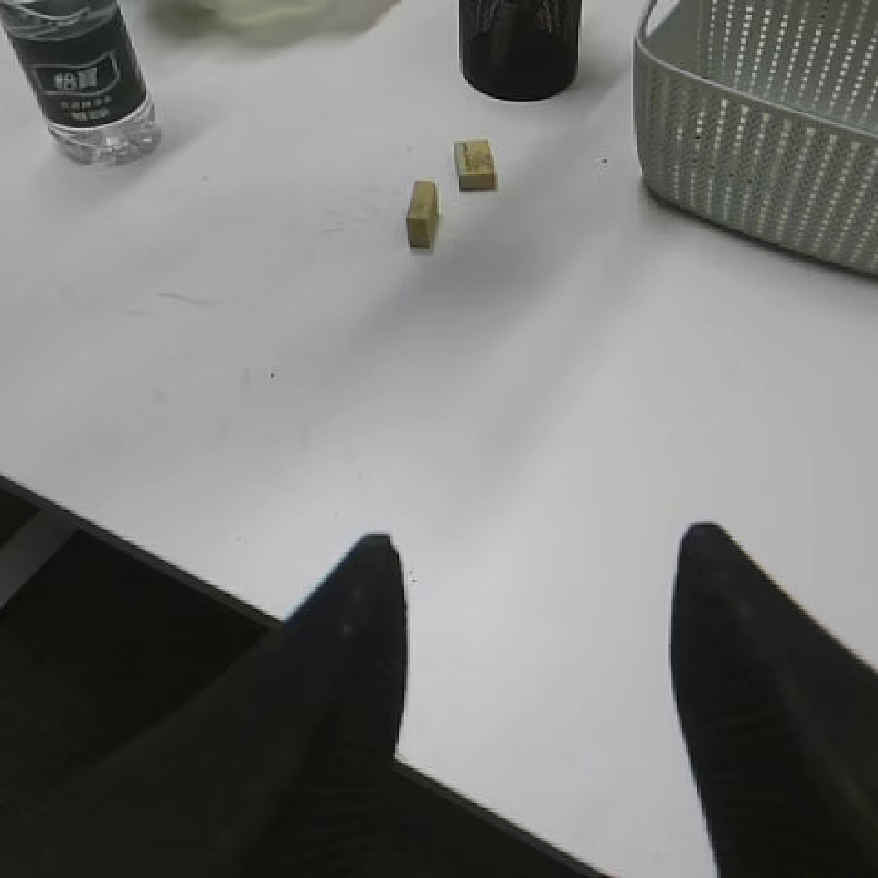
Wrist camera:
What lateral correction lines the TCP up with the yellow eraser located at 472,154? Report lengths in inches. 1.3 in left
fingertips to the basket located at 844,132 under 23 in? yes
Would the hand remain short of the yellow eraser located at 472,154 following a 40 in forward move along its axis? no
